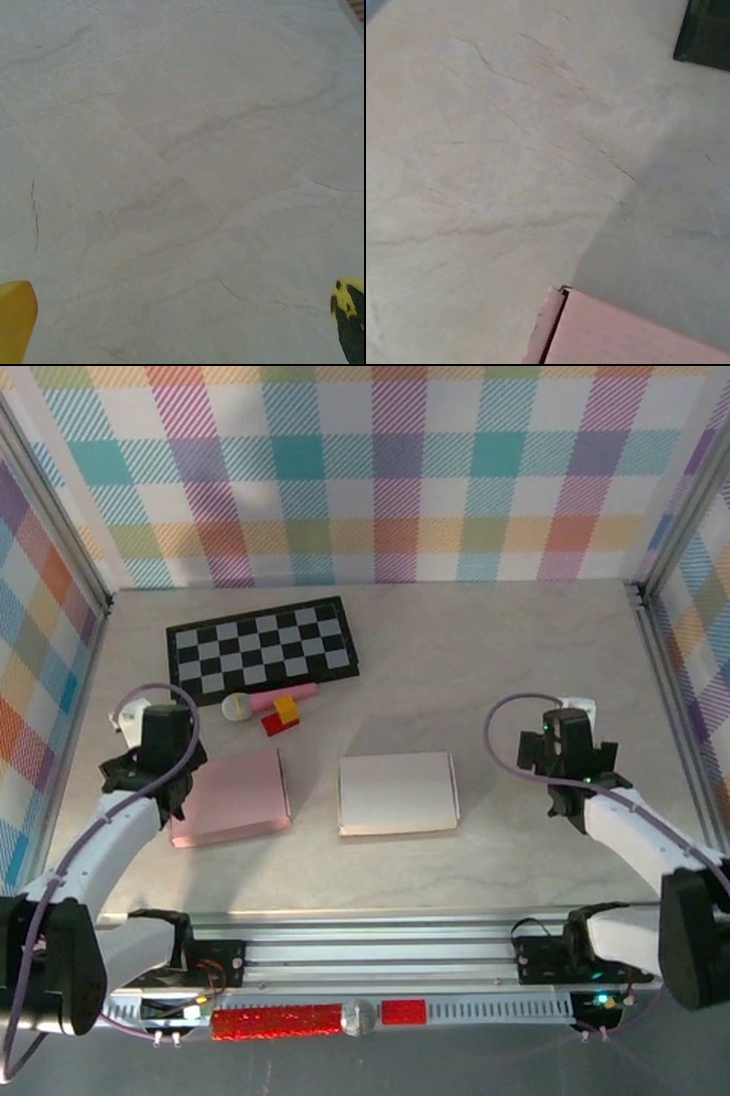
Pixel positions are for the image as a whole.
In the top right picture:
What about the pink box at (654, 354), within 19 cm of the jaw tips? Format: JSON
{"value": true}
